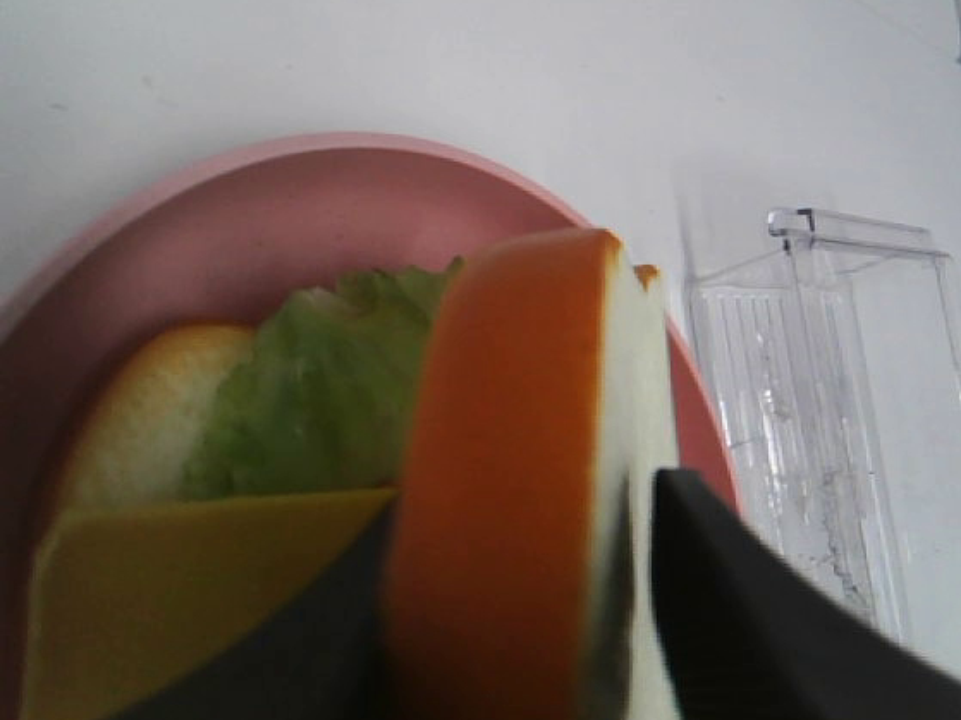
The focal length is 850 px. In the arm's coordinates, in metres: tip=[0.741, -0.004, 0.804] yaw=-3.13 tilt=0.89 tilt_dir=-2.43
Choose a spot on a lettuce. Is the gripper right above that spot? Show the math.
Lettuce: pixel (329, 382)
Spot straight below the gripper: (271, 501)
Offset right in the picture: about -0.009 m (measured parallel to the ground, though from here the point appears right of the landing spot)
Offset up in the picture: about 0.023 m
Picture right, in the arm's axes = (cos(yaw), sin(yaw)) = (cos(-3.13), sin(-3.13)) = (-1.000, -0.012)
Picture up, in the arm's axes = (-sin(yaw), cos(yaw)) = (0.012, -1.000)
Move = offset right * picture right + offset up * picture up = -0.009 * (-1.000, -0.012) + 0.023 * (0.012, -1.000) = (0.009, -0.023) m
New position = tip + move = (0.741, -0.004) + (0.009, -0.023) = (0.750, -0.027) m
Distance to move = sqrt(0.009^2 + (-0.023)^2) = 0.025 m
Lined up (within 0.02 m)? 0.025 >= 0.02, so no
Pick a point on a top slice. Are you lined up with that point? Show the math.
Top slice: pixel (501, 504)
Spot straight below the gripper: (271, 501)
Offset right in the picture: about -0.032 m (measured parallel to the ground, though from here the point appears right of the landing spot)
Offset up in the picture: about 0.006 m
Picture right, in the arm's axes = (cos(yaw), sin(yaw)) = (cos(-3.13), sin(-3.13)) = (-1.000, -0.012)
Picture up, in the arm's axes = (-sin(yaw), cos(yaw)) = (0.012, -1.000)
Move = offset right * picture right + offset up * picture up = -0.032 * (-1.000, -0.012) + 0.006 * (0.012, -1.000) = (0.032, -0.006) m
New position = tip + move = (0.741, -0.004) + (0.032, -0.006) = (0.773, -0.010) m
Distance to move = sqrt(0.032^2 + (-0.006)^2) = 0.033 m
Lined up (within 0.02 m)? 0.033 >= 0.02, so no
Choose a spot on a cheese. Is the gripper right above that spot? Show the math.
Cheese: pixel (174, 607)
Spot straight below the gripper: (271, 501)
Offset right in the picture: about -0.035 m
Offset up in the picture: about -0.012 m
Picture right, in the arm's axes = (cos(yaw), sin(yaw)) = (cos(-3.13), sin(-3.13)) = (-1.000, -0.012)
Picture up, in the arm's axes = (-sin(yaw), cos(yaw)) = (0.012, -1.000)
Move = offset right * picture right + offset up * picture up = -0.035 * (-1.000, -0.012) + (-0.012) * (0.012, -1.000) = (0.035, 0.012) m
New position = tip + move = (0.741, -0.004) + (0.035, 0.012) = (0.776, 0.008) m
Distance to move = sqrt(0.035^2 + 0.012^2) = 0.037 m
Lined up (within 0.02 m)? 0.037 >= 0.02, so no
